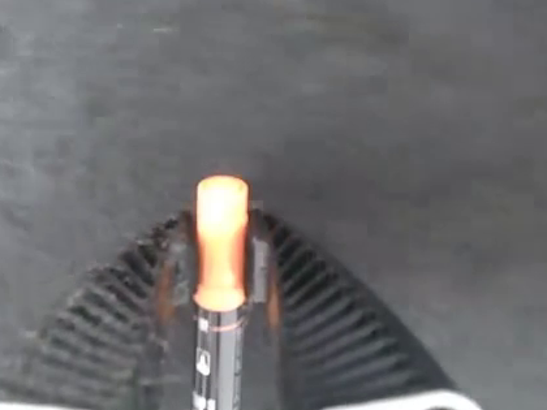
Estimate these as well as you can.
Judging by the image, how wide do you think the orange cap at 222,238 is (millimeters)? About 10 millimeters.
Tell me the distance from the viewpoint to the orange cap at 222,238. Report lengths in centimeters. The camera is 12.4 centimeters from the orange cap at 222,238.
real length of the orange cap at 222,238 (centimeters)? It's 3.0 centimeters long.
